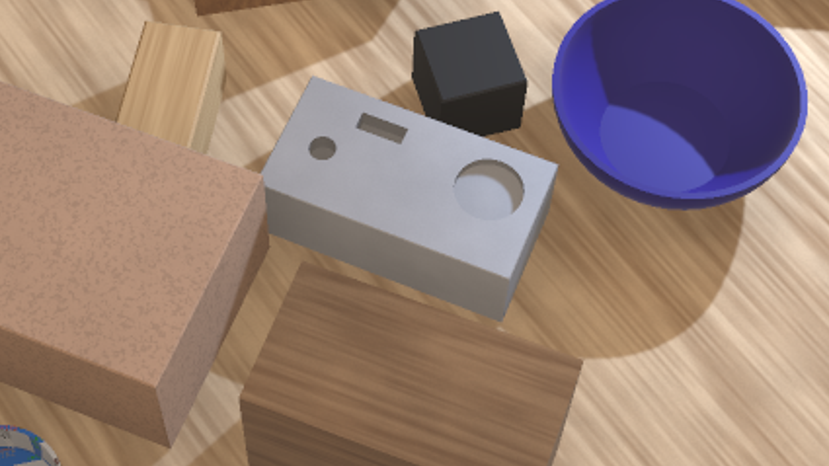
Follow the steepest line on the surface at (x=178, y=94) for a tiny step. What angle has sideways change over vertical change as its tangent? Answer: Roughly 90°
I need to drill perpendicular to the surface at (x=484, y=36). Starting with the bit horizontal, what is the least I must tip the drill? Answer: Roughly 90°
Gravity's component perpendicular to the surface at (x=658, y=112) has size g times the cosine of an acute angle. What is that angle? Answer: Roughly 0°
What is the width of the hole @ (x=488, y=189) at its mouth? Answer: Roughly 3.0 cm
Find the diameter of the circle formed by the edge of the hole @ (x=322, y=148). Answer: Roughly 1.2 cm
